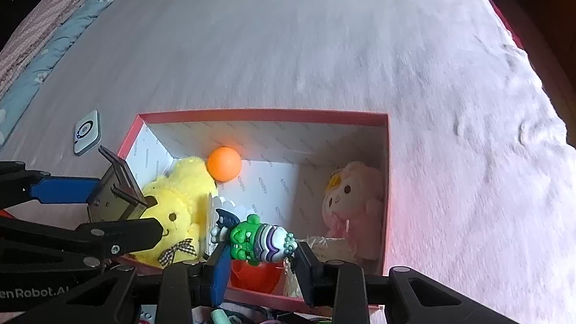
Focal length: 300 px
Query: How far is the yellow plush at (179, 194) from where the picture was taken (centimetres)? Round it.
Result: It's 30 cm away.
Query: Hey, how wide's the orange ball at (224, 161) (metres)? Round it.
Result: roughly 0.04 m
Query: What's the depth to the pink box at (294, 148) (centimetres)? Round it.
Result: 33 cm.
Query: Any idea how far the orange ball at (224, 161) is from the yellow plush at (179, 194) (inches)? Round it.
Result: It's about 3 in.
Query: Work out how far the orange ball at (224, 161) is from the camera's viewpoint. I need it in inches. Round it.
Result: I'd say 14 in.
